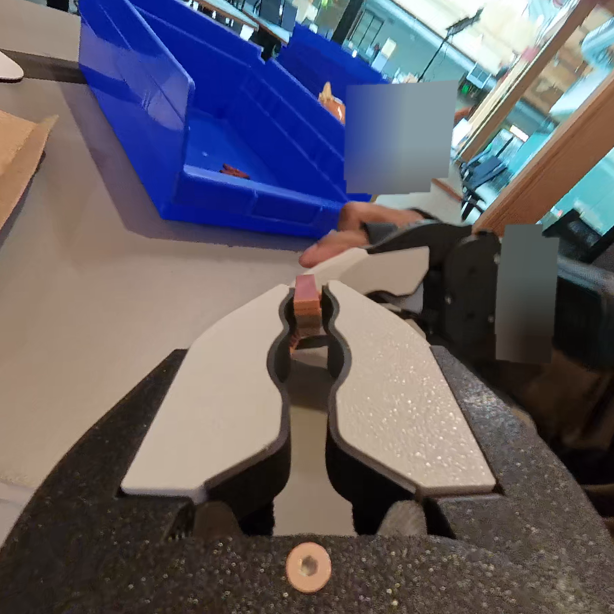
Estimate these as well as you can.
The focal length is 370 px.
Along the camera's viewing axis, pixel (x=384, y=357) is 3.6 inches out.
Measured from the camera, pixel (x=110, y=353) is 7.3 inches away.
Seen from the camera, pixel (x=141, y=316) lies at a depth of 8.3 inches.
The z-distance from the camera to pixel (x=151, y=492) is 2.5 inches.
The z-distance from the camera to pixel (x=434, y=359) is 3.6 inches.
